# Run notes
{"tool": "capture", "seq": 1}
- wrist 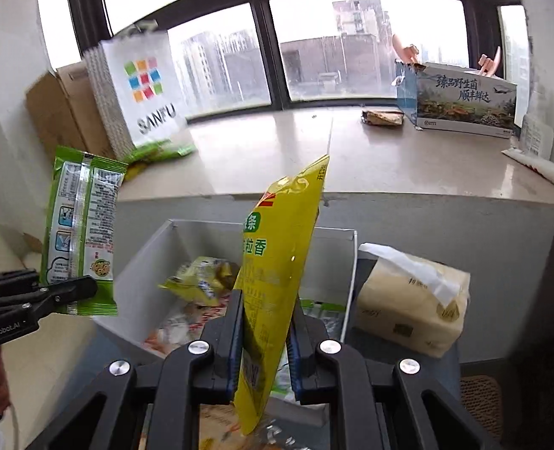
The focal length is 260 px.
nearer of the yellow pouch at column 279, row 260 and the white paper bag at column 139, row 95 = the yellow pouch
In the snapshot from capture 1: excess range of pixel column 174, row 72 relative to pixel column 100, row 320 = 21.2 inches
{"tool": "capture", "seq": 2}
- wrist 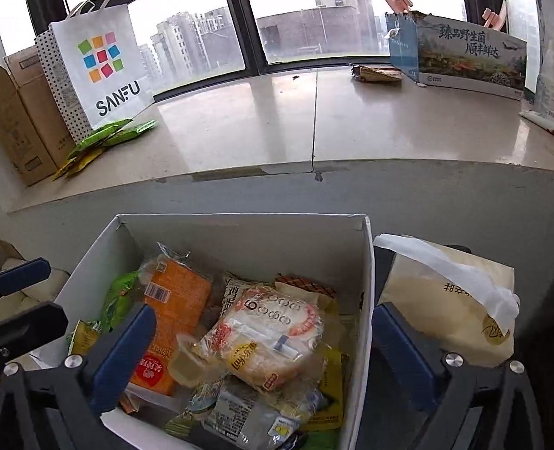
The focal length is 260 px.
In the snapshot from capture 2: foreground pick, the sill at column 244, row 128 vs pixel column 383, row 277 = pixel column 383, row 277
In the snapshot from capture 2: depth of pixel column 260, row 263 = 10.3 inches
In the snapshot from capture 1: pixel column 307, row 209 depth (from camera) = 3.2 inches
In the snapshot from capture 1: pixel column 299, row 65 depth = 29.4 inches
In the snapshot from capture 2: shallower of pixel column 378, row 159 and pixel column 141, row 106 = pixel column 378, row 159
